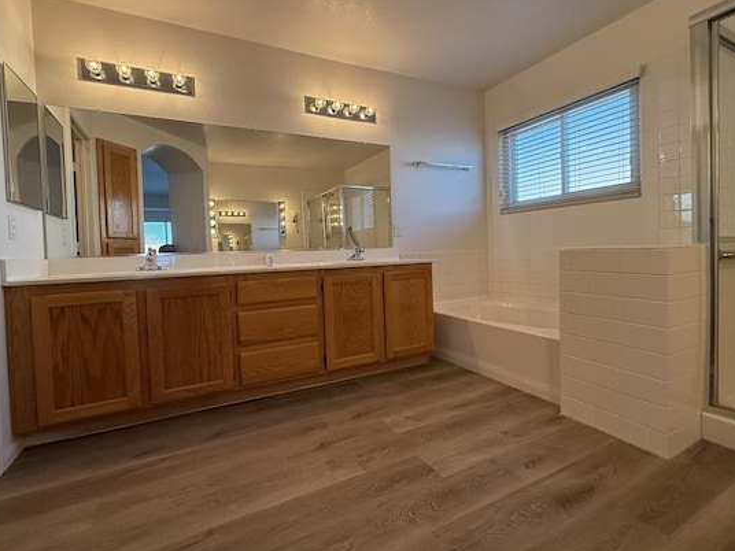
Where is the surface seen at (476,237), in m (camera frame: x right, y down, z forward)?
(1.07, -0.38, 3.60)

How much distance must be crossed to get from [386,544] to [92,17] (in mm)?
3096

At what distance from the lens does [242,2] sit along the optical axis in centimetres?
209

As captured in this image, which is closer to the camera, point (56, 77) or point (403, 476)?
point (403, 476)

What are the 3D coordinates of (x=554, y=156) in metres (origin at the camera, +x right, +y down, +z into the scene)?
(1.57, -1.01, 3.06)

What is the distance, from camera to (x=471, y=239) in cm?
356

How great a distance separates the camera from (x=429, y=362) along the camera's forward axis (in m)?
2.89

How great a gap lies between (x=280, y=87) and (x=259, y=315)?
68.2 inches

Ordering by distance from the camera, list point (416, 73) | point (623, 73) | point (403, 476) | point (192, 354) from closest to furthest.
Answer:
point (403, 476) → point (192, 354) → point (623, 73) → point (416, 73)

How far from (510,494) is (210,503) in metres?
1.08

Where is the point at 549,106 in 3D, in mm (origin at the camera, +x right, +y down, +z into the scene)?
(1492, -1405, 2967)

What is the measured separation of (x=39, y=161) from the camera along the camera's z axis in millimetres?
1915

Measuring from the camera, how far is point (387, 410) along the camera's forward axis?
6.70 ft

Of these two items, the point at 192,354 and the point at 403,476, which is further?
the point at 192,354

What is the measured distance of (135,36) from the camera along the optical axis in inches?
85.8

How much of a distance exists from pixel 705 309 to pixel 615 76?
5.89ft

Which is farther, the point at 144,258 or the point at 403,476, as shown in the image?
the point at 144,258

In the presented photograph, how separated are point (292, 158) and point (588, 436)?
2.49 m

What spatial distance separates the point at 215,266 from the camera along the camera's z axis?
96.6 inches

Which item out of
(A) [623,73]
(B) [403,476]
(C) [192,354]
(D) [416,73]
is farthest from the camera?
(D) [416,73]

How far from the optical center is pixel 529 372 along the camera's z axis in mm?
2257

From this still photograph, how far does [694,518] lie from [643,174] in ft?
6.86

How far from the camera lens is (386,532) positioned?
3.86 ft
